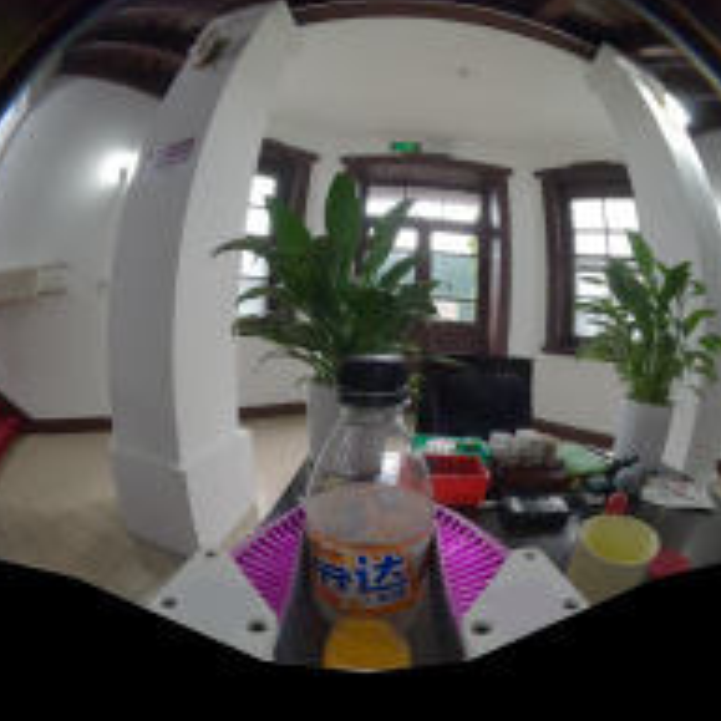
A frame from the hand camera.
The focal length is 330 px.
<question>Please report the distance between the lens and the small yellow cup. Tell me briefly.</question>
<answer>0.21 m, roughly.</answer>
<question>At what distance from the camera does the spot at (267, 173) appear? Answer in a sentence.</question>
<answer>I'd say 3.35 m.</answer>
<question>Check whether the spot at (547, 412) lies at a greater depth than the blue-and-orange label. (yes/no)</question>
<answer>yes</answer>
